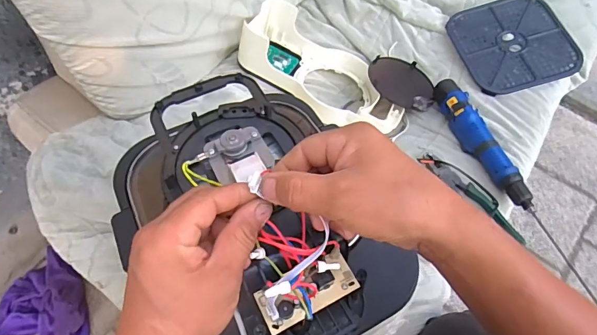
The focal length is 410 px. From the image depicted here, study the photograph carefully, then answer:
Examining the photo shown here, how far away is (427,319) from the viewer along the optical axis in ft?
1.791

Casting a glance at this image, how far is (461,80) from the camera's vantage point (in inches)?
31.96

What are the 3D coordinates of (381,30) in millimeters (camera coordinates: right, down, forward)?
(182, -301, 881)

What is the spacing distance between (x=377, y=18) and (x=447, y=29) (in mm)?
151

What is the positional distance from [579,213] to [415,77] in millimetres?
619

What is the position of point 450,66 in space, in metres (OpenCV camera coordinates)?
(0.311, -0.208, 0.829)

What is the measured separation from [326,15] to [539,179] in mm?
716

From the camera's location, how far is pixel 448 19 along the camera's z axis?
86.1cm

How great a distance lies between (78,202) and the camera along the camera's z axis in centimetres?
60.8

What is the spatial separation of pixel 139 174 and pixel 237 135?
0.171 meters

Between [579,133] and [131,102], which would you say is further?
[579,133]

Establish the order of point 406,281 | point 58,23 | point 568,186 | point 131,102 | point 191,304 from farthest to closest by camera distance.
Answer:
point 568,186
point 131,102
point 58,23
point 406,281
point 191,304

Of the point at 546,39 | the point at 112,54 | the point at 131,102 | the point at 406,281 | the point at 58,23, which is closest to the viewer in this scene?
the point at 406,281

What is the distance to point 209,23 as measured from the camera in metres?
0.711

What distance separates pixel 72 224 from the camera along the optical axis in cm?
62.1

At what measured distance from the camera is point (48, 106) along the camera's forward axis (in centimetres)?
77.1

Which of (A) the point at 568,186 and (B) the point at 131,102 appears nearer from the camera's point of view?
(B) the point at 131,102

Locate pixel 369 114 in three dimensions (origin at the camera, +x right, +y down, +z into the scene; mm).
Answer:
(131, -100, 753)

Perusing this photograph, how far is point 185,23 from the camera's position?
26.22 inches

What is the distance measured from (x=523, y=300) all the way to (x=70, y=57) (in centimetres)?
60.7

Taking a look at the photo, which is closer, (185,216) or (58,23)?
(185,216)

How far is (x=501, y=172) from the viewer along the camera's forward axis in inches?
26.72

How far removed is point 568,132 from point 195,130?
113.1cm
